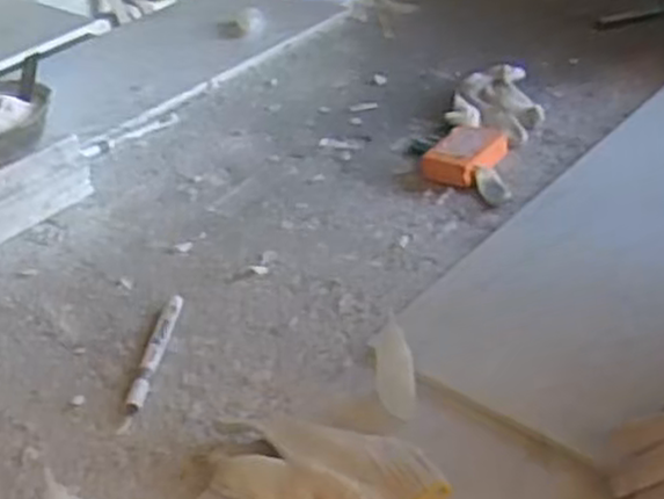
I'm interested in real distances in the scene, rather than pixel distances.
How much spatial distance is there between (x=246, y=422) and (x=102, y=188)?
0.453 metres

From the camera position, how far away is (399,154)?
102.0 centimetres

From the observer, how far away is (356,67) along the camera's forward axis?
122.2cm

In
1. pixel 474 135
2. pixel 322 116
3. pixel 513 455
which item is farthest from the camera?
pixel 322 116

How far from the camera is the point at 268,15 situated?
135.3 centimetres

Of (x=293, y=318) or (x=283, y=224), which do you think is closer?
(x=293, y=318)

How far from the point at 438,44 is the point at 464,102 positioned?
0.225 m

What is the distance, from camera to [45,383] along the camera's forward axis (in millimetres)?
763

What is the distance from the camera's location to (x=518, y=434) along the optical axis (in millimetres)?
655

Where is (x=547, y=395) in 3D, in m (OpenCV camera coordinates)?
(0.162, 0.109, 0.663)

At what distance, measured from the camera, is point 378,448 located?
2.083 feet

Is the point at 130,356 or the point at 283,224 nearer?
the point at 130,356

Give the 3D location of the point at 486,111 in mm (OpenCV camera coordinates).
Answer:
(181, -161, 1034)

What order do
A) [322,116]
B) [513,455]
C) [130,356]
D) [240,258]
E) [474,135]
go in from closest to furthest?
[513,455]
[130,356]
[240,258]
[474,135]
[322,116]

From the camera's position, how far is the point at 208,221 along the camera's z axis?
3.106 feet

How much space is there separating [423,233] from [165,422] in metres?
0.330

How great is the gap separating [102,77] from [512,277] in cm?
70.4

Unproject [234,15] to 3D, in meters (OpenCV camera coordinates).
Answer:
(-0.150, -0.361, 1.354)

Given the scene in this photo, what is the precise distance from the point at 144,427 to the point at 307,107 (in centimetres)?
55.4

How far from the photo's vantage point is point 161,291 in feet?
2.805

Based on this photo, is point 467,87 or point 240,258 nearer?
point 240,258

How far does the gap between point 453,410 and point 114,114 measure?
26.44 inches

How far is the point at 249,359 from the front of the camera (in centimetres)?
76.5
